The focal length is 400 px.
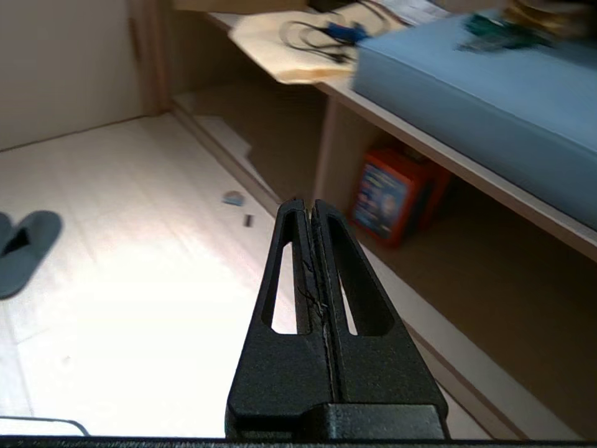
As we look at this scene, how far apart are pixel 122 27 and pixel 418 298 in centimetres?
115.2

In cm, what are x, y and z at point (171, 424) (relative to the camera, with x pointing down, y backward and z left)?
(34.7, -68.6, 22.0)

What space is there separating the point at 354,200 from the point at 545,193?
47.5 cm

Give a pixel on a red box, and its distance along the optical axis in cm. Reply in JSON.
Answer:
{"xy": [392, 195], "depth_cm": 87.9}

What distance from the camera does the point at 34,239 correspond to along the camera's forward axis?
946 mm

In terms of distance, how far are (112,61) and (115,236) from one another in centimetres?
61.5

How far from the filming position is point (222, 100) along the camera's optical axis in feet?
4.576

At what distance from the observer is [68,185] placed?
1.119 metres

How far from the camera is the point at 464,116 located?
22.97 inches

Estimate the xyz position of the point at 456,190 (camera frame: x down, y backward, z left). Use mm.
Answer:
(-92, -1114, -428)

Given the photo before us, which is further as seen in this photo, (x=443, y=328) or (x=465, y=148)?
(x=443, y=328)

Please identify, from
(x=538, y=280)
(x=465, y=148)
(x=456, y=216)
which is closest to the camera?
(x=465, y=148)

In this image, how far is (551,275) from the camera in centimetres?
94.2

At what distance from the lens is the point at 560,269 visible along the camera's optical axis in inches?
37.83

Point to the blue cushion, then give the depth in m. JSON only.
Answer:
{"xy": [499, 117], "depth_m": 0.547}

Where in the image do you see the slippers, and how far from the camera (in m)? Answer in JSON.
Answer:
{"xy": [7, 254], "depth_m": 0.909}

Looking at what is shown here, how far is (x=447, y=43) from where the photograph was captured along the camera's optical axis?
66.0 cm

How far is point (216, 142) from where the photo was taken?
1231mm

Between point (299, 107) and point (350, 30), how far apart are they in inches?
20.84

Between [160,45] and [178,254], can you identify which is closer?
[178,254]
